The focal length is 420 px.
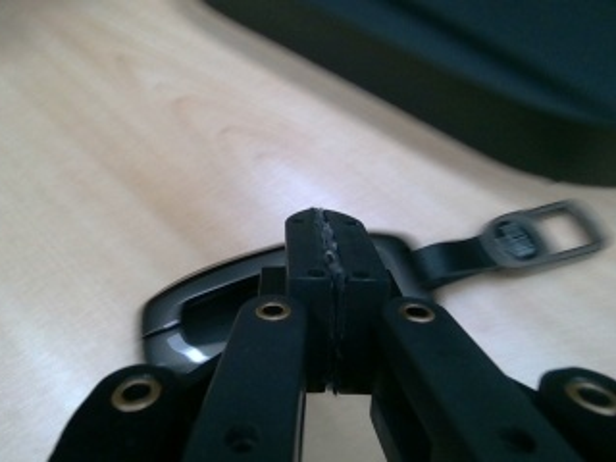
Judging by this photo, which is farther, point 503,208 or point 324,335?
point 503,208

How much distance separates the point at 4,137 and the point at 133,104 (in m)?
0.055

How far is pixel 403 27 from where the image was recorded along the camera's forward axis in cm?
20.7

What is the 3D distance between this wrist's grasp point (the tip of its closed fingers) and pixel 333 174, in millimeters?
60

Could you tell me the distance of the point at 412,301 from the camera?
0.255 feet

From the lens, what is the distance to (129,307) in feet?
0.437

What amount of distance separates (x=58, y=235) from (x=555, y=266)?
17.4 cm

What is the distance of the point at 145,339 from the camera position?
0.107 m

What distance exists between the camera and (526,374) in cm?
12.6

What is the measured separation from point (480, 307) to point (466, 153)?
65 mm

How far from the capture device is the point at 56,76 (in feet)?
0.624

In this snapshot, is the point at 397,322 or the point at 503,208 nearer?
the point at 397,322

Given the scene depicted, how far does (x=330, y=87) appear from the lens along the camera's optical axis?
188 mm

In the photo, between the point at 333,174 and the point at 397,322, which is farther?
the point at 333,174

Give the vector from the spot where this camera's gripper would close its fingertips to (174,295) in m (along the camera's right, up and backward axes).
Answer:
(-0.039, -0.009, 0.000)

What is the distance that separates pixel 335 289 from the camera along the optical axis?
81 millimetres

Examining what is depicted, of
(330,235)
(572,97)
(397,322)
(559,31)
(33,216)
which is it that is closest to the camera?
(397,322)

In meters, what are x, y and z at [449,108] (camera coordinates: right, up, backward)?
(0.054, 0.047, -0.163)

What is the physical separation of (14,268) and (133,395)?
0.364 feet

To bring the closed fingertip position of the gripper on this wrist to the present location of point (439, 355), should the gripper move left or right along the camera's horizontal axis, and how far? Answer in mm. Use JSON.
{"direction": "right", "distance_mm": 17}

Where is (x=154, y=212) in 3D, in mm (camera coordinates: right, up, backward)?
(-57, 7, -152)

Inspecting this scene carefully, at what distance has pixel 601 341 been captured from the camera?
132 millimetres

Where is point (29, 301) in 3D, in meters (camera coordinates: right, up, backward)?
(-0.093, -0.023, -0.133)

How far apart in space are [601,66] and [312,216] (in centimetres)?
17.2

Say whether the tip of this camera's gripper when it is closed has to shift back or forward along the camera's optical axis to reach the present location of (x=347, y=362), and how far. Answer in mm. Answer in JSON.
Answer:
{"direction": "back", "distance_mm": 31}

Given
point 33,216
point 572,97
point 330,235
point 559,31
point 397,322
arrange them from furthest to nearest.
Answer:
1. point 559,31
2. point 572,97
3. point 33,216
4. point 330,235
5. point 397,322

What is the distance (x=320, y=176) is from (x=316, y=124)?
2.7 cm
